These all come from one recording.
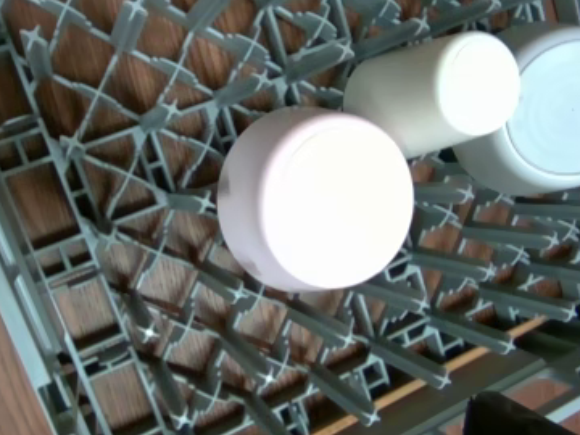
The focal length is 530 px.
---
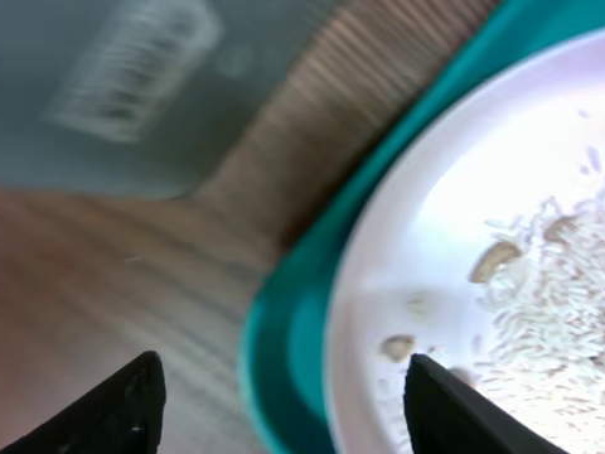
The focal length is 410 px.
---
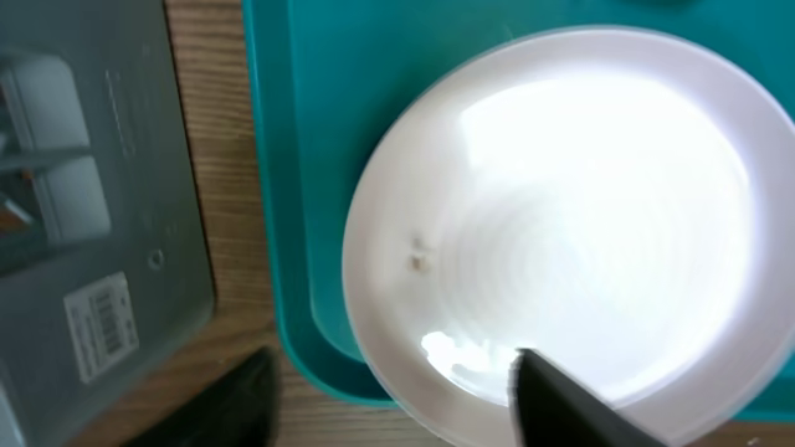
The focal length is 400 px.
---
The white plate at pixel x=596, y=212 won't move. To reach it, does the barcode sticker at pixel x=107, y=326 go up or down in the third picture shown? Up
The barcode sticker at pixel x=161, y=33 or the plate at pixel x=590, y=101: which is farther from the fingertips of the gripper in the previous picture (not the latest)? The plate
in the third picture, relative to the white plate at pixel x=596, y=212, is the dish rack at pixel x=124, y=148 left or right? Left
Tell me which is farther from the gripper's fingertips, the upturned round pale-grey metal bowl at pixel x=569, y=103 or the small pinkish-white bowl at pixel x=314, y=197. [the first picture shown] The upturned round pale-grey metal bowl
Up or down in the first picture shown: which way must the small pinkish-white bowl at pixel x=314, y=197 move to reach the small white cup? Up
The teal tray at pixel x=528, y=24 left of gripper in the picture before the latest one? No
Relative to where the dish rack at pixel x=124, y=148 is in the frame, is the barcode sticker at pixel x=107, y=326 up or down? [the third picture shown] Down
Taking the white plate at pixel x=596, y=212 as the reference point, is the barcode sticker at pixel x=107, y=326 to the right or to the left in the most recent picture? Left
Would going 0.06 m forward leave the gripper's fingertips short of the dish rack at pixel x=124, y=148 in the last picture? Yes
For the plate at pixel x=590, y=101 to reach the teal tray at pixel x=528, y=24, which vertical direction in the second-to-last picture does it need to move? Up
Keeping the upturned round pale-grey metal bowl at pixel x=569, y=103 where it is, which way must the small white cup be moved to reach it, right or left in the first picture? Right
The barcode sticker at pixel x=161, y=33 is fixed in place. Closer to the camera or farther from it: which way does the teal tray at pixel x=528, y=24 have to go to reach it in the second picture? Closer
